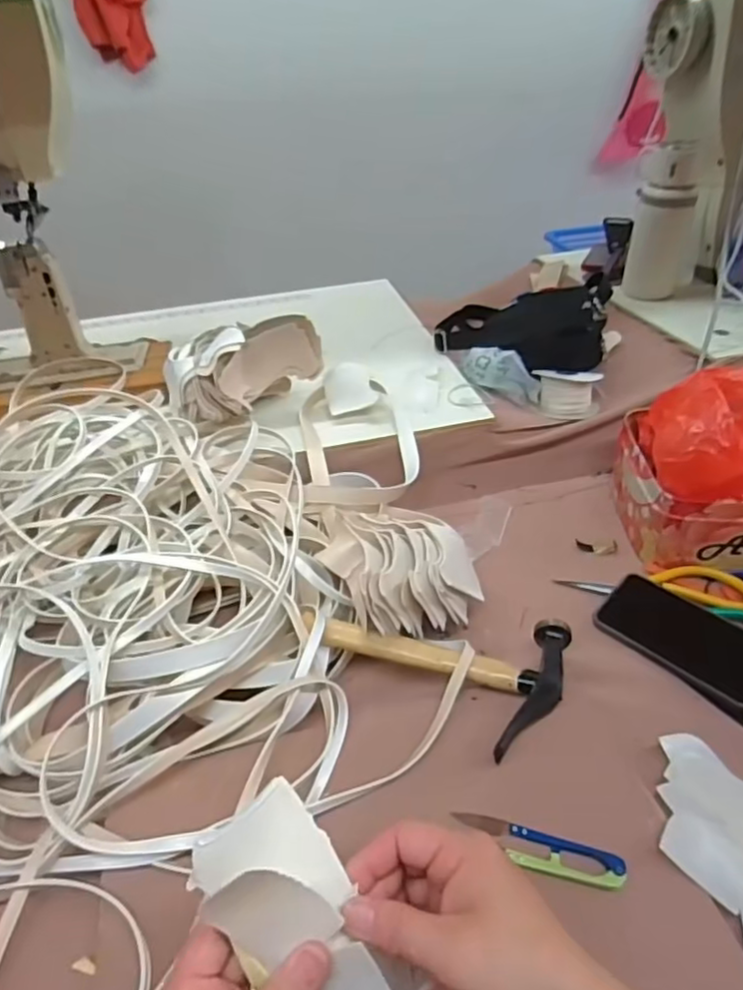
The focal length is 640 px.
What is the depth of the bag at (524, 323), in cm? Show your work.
Endpoints: (434, 339), (611, 296)
Actual span ≈ 26.7 cm
Span in pixels = sqrt((611 - 434)^2 + (339 - 296)^2) = 182 px
Distance = focal length * actual span / span in pixels = 640 * 26.7 / 182 = 93.9 cm
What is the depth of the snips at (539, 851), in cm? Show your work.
Endpoints: (451, 815), (626, 868)
Actual span ≈ 13.0 cm
Span in pixels = sqrt((626 - 451)^2 + (868 - 815)^2) = 183 px
Distance = focal length * actual span / span in pixels = 640 * 13.0 / 183 = 45.5 cm
